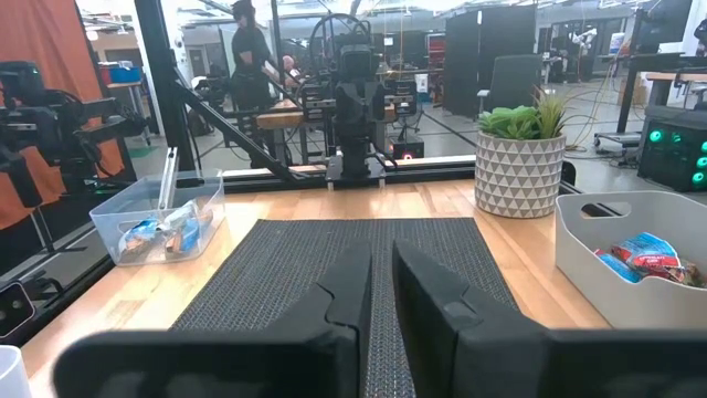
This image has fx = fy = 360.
From end to end, how long is the potted plant located at (521, 138)?
(a) 11.2 cm
(b) 17.4 cm
(b)
Judging from the image, how far is the pale grey opaque bin located at (654, 303) from the white patterned pot located at (519, 165)?
(a) 50.1 cm
(b) 88.0 cm
(c) 154.6 cm
(d) 28.5 cm
(d)
What depth would a depth sensor at the camera report for the pale grey opaque bin located at (654, 303)?
(a) 27.7 cm
(b) 51.3 cm
(a)
